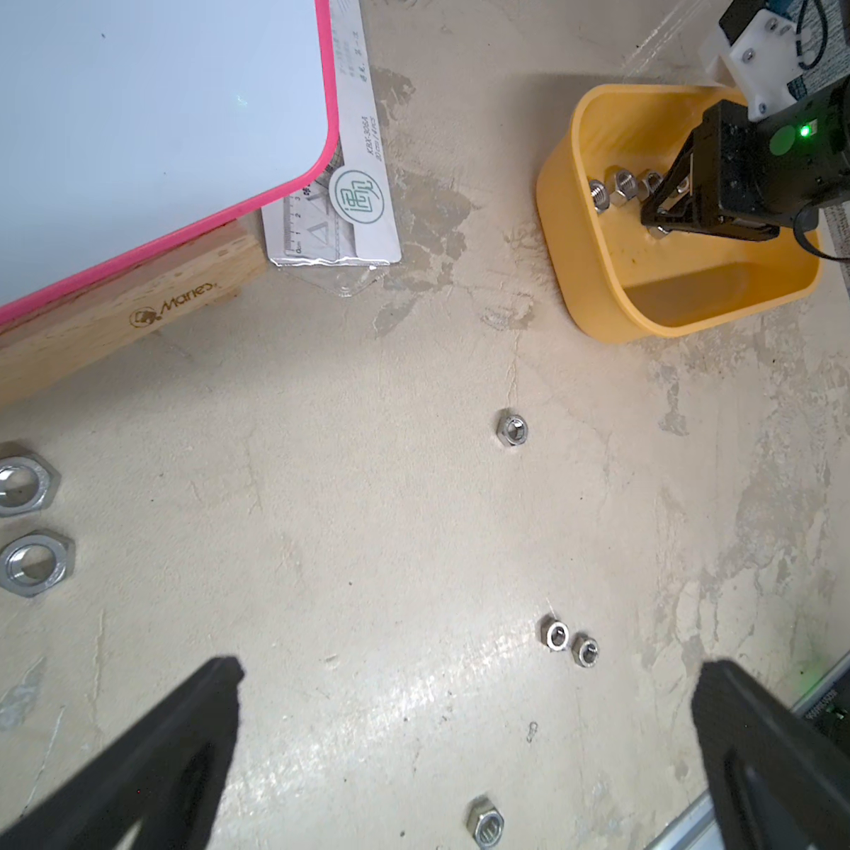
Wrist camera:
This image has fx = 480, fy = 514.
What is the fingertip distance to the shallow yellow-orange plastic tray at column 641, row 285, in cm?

34.8

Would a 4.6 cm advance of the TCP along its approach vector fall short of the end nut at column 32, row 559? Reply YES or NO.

YES

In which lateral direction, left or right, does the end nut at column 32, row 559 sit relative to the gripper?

left

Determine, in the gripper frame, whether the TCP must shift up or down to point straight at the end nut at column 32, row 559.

down

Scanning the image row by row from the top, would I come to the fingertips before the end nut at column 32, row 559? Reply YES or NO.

NO

